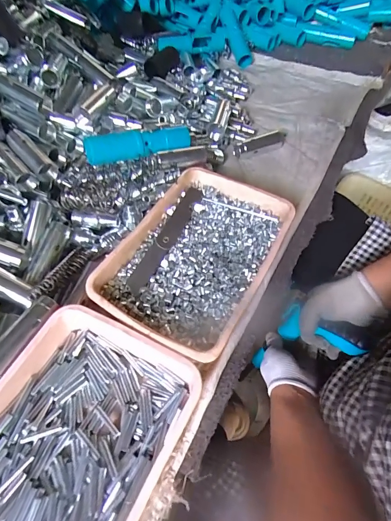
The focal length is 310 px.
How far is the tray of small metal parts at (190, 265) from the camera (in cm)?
32.0
